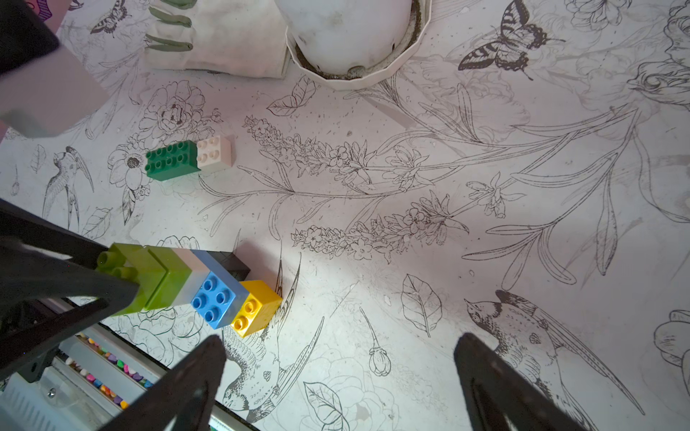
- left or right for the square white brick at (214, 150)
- left
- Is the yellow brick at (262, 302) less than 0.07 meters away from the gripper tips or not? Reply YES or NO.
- NO
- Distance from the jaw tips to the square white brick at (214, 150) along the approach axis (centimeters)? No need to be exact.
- 21 centimeters
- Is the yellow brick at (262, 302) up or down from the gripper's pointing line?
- down
